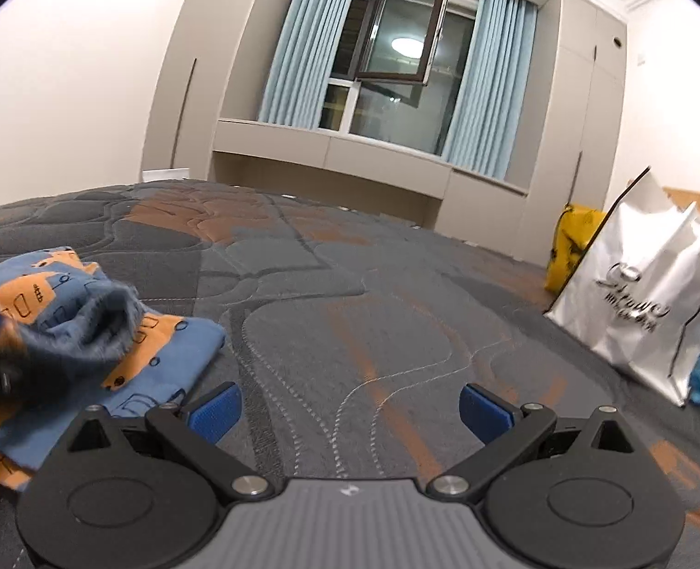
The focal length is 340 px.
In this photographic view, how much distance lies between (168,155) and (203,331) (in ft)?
7.021

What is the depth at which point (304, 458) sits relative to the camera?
0.562ft

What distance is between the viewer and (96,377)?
0.509 ft

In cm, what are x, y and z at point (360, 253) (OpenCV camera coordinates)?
(2.1, -6.4, 69.6)

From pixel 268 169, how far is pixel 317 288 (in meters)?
1.962

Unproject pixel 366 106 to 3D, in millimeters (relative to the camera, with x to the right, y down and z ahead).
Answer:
(124, -1381, 2400)

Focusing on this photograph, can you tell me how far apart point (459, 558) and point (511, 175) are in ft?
7.815

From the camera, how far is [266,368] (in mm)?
242

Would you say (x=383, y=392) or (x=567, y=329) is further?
(x=567, y=329)

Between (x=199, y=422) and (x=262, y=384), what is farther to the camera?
(x=262, y=384)

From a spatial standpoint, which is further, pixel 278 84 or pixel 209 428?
pixel 278 84

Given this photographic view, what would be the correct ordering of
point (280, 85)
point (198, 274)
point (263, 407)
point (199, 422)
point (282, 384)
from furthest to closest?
point (280, 85) → point (198, 274) → point (282, 384) → point (263, 407) → point (199, 422)

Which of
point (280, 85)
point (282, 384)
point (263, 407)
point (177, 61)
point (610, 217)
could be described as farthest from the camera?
point (280, 85)

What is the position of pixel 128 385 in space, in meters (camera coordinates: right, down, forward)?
(-0.130, 0.058, 0.164)

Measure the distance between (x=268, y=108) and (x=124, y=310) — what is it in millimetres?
2387

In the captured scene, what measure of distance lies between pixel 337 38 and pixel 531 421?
2.606 metres

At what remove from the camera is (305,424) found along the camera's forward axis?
198 millimetres

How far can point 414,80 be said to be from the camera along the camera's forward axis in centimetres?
192.6

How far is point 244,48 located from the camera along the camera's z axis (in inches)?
67.08

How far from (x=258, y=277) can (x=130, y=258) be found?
0.179m

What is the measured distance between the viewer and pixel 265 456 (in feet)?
0.531

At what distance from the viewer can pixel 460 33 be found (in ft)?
7.178

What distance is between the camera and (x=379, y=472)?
174 mm
